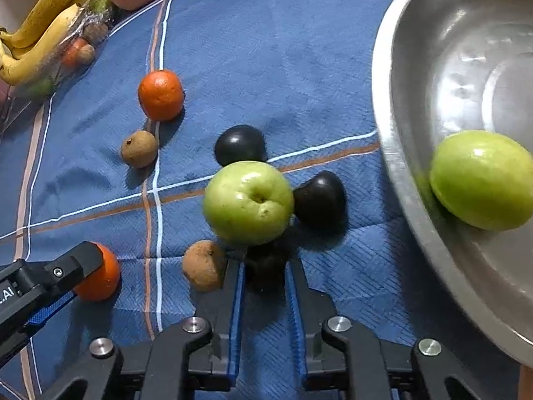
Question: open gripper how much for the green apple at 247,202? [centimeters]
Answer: Roughly 3.7 cm

